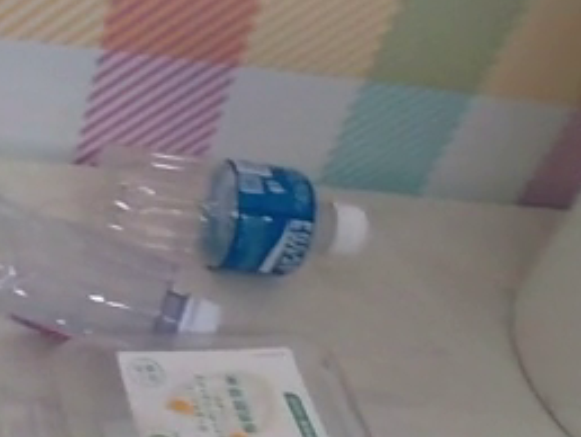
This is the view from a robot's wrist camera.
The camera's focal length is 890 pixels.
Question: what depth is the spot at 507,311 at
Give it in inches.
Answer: I'd say 23.5 in.

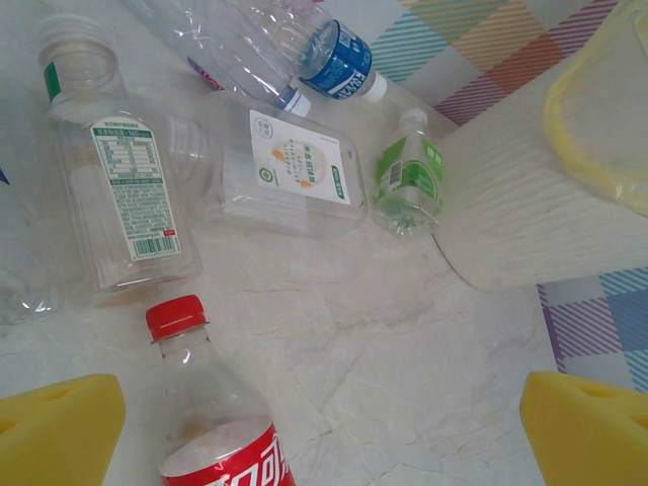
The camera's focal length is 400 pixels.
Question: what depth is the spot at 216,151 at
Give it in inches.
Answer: I'd say 9.9 in.

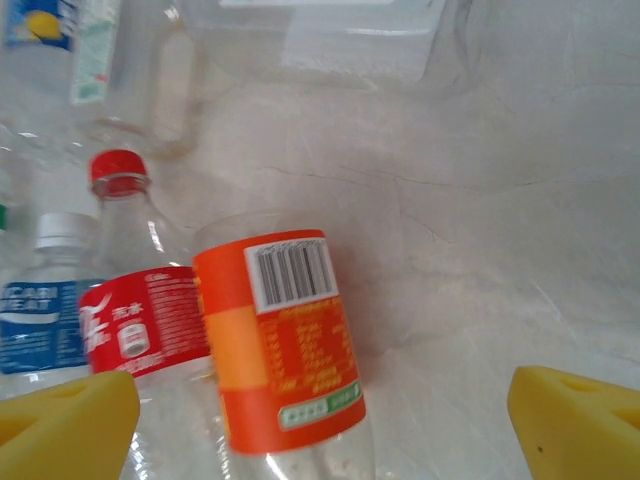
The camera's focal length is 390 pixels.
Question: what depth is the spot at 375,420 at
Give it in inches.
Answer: I'd say 7.0 in.

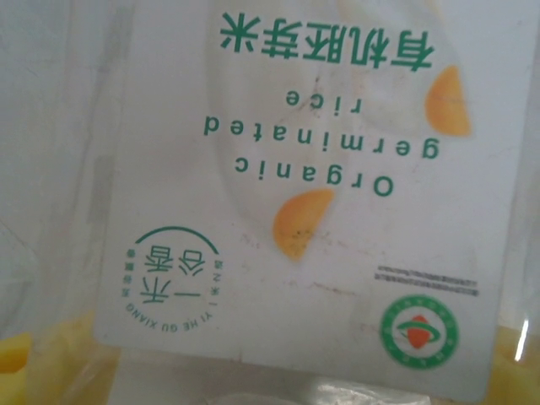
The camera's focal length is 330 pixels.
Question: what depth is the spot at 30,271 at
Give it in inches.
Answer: I'd say 4.2 in.

